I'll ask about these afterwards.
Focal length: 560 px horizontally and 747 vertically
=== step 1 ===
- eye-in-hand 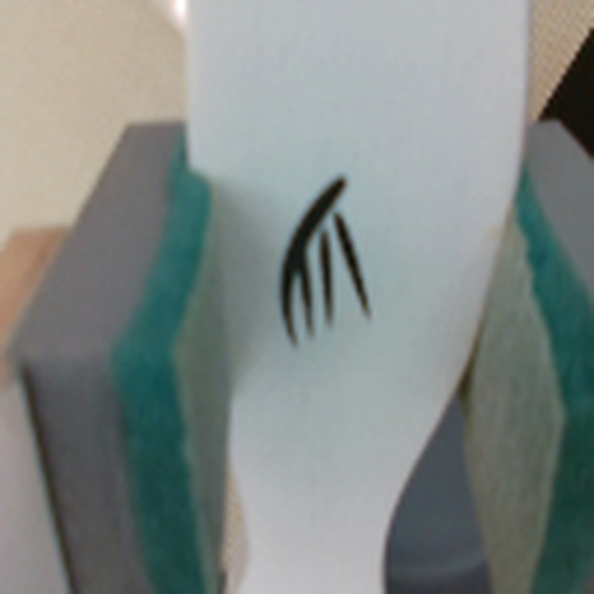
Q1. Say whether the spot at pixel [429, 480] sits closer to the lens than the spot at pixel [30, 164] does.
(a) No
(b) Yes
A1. a

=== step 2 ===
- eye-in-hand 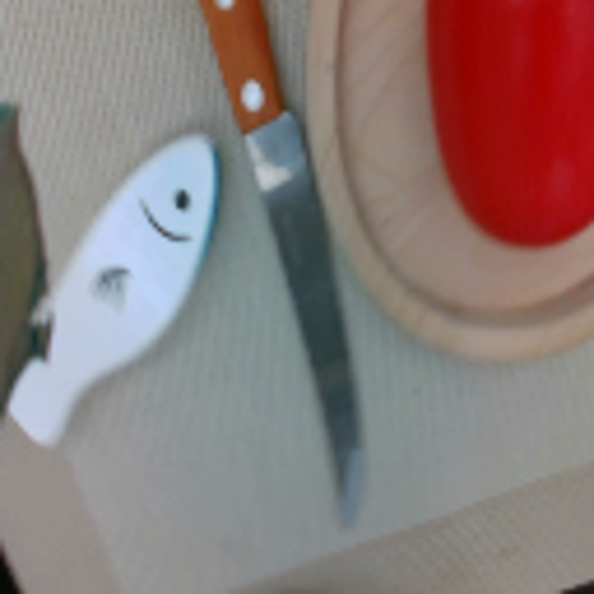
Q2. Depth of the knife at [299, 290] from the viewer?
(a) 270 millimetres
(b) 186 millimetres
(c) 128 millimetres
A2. b

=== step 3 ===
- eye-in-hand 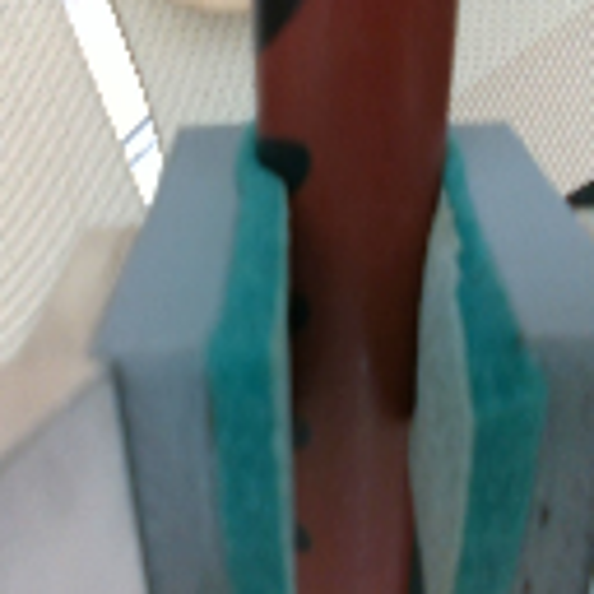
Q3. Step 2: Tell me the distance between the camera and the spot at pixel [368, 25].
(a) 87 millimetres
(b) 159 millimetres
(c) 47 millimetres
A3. b

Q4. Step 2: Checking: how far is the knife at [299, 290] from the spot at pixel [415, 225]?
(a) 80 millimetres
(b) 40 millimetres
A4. b

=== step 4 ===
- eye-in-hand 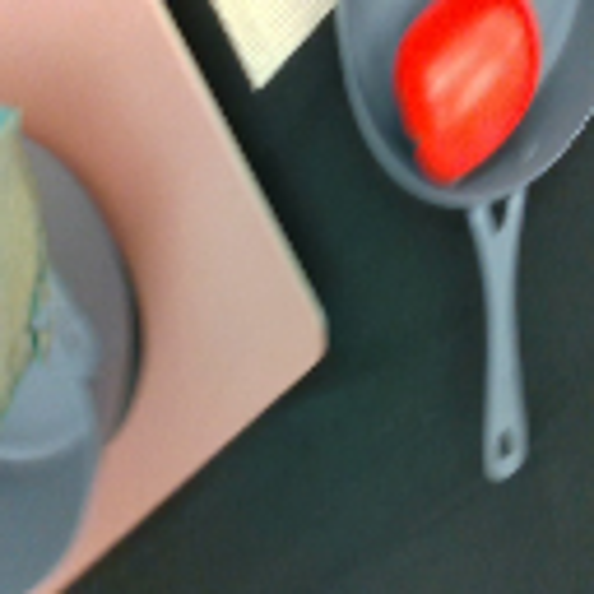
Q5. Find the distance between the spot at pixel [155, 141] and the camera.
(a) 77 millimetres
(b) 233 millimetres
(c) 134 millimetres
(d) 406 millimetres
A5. b

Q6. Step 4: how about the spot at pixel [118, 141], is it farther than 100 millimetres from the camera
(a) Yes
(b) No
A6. a

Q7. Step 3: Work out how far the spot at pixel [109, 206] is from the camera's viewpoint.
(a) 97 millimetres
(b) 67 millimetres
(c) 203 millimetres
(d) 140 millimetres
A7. c

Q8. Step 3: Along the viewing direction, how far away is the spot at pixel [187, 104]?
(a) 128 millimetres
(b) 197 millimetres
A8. b

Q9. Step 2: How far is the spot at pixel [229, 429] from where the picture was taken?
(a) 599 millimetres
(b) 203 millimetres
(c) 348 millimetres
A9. b

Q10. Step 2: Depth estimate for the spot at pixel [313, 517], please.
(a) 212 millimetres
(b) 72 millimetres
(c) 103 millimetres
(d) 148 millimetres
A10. a

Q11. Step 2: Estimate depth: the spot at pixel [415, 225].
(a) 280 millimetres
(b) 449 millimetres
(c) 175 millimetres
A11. c

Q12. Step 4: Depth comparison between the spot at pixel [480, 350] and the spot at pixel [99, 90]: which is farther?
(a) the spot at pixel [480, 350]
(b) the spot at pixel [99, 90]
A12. a

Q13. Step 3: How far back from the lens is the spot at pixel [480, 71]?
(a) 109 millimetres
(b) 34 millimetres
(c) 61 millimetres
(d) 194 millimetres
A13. d

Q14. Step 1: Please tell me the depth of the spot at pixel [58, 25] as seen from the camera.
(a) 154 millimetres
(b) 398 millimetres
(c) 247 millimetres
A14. a

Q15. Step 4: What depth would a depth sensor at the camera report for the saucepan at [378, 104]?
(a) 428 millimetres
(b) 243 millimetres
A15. b

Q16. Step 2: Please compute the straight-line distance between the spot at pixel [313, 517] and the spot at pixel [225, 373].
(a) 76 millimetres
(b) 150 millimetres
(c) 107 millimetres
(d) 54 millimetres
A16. d

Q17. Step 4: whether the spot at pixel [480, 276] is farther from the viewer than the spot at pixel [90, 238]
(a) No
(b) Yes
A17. b

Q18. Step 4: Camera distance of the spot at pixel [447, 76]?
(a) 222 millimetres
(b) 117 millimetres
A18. a

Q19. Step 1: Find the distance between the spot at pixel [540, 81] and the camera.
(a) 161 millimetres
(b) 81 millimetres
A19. a

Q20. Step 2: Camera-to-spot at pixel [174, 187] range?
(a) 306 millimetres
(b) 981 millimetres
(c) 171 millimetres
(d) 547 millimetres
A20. c

